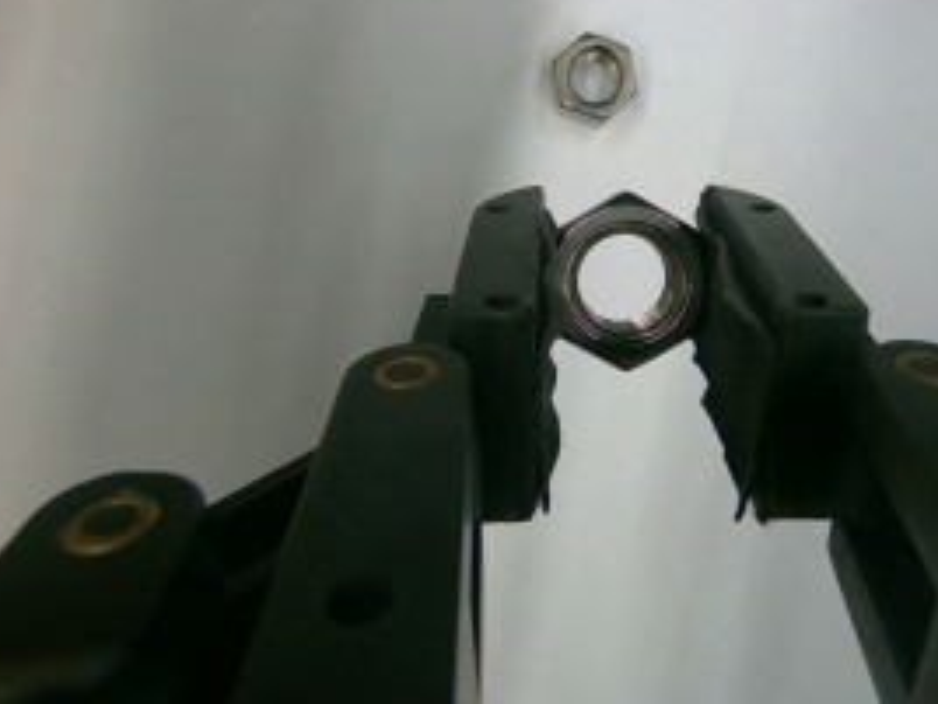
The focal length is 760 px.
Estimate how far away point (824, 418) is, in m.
0.084
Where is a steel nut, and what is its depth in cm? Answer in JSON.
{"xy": [628, 344], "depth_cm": 10.2}
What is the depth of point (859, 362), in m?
0.079
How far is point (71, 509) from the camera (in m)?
0.062
